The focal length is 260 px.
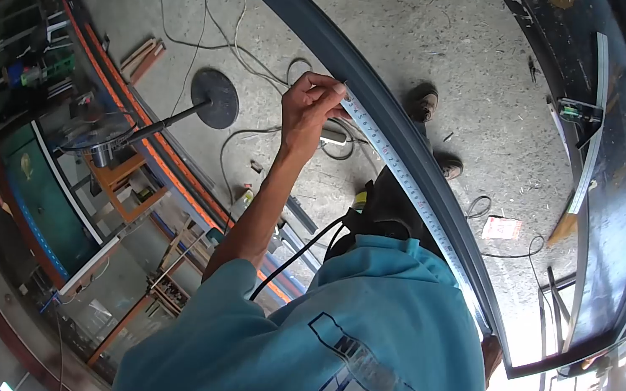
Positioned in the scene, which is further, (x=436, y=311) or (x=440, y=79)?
(x=440, y=79)

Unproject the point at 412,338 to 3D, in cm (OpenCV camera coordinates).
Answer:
(10.4, 14.6, 22.1)

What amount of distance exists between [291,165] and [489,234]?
4.420 ft

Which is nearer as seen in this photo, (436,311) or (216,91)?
(436,311)

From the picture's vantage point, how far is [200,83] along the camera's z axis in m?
1.32

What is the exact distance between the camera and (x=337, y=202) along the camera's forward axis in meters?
1.48

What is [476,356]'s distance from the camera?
0.736ft

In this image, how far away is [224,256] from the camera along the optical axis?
34.3 cm

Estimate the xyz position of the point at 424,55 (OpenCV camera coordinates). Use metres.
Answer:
(0.467, -0.568, 0.869)

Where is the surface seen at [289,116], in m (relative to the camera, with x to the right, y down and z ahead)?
(-0.028, -0.098, 0.307)

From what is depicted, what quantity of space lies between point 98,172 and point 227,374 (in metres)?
2.21

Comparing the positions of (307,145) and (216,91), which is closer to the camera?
(307,145)

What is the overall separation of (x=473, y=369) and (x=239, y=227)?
0.36 m

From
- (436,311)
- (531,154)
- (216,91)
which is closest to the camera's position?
(436,311)

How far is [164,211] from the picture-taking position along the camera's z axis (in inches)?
99.57

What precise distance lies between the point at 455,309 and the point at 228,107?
4.684 ft

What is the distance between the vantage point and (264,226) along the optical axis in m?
0.34

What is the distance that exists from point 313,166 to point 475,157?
85.8cm

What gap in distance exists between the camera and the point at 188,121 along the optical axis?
1.73 m

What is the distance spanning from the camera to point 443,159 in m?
1.05

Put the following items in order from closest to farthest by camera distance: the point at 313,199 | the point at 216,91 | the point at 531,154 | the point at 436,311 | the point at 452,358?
the point at 452,358, the point at 436,311, the point at 531,154, the point at 216,91, the point at 313,199

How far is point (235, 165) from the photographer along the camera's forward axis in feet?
5.34

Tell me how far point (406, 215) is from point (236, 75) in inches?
47.57
